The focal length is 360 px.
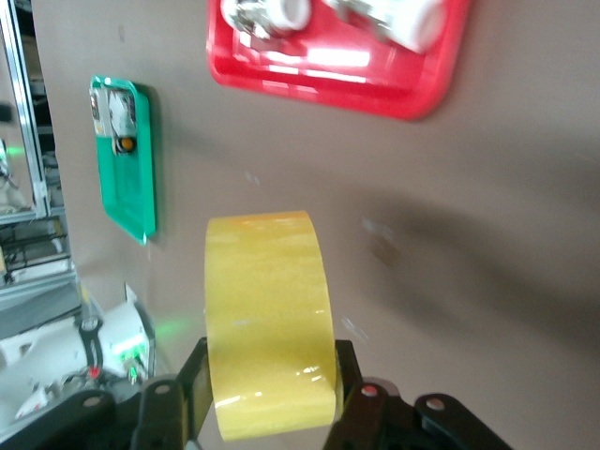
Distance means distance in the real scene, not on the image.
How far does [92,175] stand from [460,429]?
1180 mm

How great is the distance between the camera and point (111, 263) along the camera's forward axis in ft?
3.594

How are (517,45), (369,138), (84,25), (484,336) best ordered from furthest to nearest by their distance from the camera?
(84,25) > (369,138) > (484,336) > (517,45)

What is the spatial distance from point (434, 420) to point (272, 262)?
0.077 meters

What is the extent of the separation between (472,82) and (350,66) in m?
0.122

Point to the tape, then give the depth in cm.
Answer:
[270, 320], 13.4 cm

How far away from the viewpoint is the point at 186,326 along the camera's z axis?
78.5 cm

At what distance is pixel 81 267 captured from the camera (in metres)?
1.399

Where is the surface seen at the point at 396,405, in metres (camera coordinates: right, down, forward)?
(0.029, 0.056, 0.113)

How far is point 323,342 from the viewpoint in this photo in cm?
13.5

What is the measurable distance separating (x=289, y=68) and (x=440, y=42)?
19.2 centimetres

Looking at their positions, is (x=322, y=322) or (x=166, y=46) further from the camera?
(x=166, y=46)

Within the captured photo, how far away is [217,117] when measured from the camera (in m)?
0.537

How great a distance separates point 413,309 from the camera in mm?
365

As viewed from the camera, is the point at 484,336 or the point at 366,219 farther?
the point at 366,219

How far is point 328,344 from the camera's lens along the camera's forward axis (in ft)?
0.442

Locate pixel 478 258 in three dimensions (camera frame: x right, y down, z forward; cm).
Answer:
(15.1, 2.7, 30.9)

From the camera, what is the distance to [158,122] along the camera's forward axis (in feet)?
2.222
